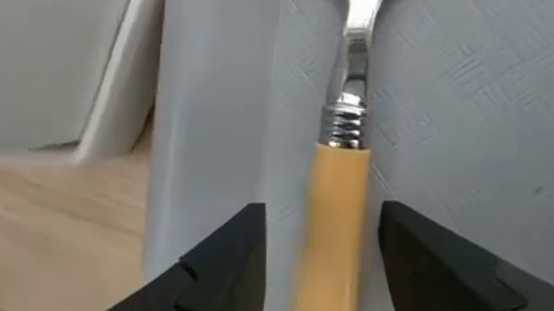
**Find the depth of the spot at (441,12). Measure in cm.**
9.7

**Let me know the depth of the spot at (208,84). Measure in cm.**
11.2

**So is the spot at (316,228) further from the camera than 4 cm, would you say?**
Yes

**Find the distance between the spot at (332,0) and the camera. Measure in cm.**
10.8

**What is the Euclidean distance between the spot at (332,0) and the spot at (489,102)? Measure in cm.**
4.3

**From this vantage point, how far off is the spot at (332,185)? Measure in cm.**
10.2

